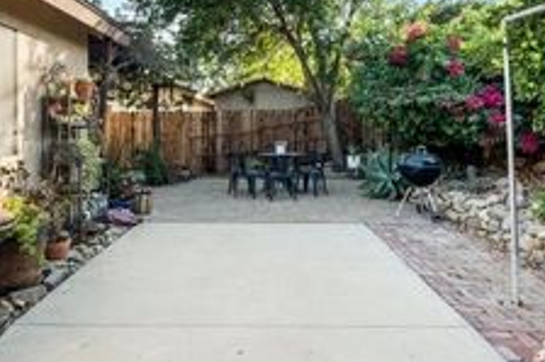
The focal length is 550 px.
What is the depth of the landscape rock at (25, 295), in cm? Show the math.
Endpoints: (10, 302), (47, 290)
Real size ~ 29.1 cm
Size in pixels = sqrt((47 - 10)**2 + (302 - 290)**2) = 39 px
Depth = focal length * real size / size in pixels = 550 * 29.1 / 39 = 410.4 cm
